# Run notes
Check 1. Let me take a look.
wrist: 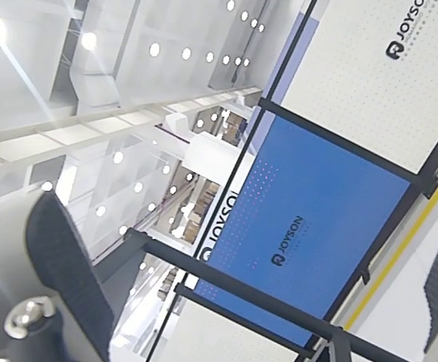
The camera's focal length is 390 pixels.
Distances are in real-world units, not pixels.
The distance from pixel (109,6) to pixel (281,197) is 904 centimetres.
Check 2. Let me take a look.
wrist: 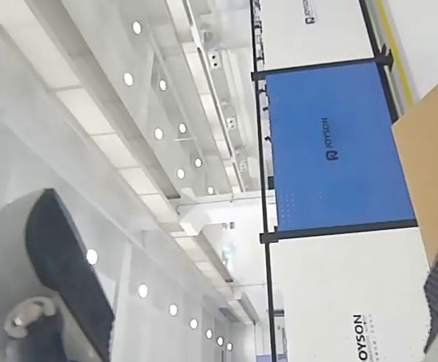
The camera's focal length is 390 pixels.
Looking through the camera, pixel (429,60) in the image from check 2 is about 230 centimetres away.
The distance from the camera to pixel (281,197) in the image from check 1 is 242 centimetres.
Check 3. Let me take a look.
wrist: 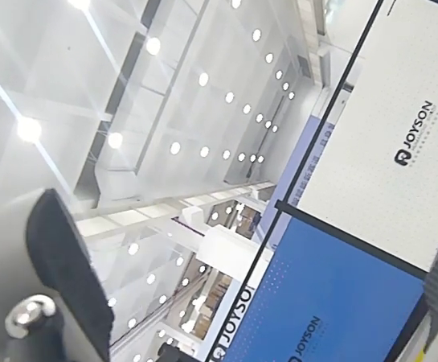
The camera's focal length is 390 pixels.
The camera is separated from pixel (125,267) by 1074 centimetres.
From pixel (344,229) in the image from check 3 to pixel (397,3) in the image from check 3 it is 135 centimetres.
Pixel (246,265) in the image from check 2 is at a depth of 1172 centimetres.
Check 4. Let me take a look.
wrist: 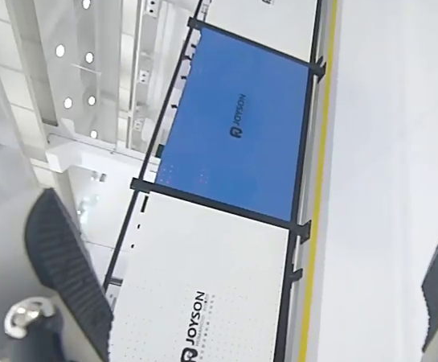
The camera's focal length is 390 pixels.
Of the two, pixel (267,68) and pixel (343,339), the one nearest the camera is pixel (343,339).
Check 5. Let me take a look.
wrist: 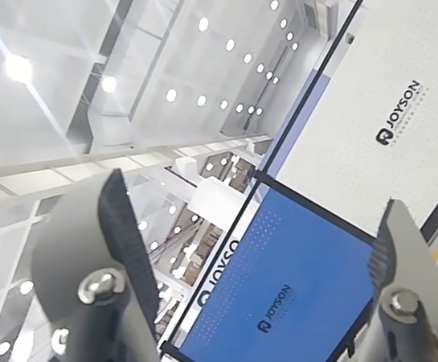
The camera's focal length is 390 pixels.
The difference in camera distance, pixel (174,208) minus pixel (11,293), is 215 centimetres.
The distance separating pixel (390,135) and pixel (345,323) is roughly 123 centimetres.
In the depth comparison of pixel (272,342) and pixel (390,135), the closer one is pixel (390,135).
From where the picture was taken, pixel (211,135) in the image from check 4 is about 262 centimetres away.
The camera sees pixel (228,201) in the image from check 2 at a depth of 1163 centimetres.
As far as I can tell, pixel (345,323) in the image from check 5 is 238 centimetres from the camera.
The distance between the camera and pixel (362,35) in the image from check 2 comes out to 320 centimetres.
